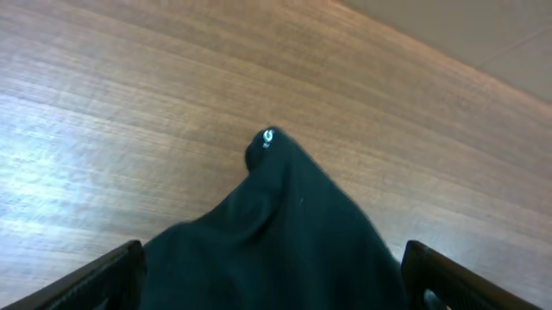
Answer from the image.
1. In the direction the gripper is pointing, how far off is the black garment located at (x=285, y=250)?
0.067 m
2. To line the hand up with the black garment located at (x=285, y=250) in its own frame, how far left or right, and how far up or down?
Right: 0.006 m / down: 0.065 m
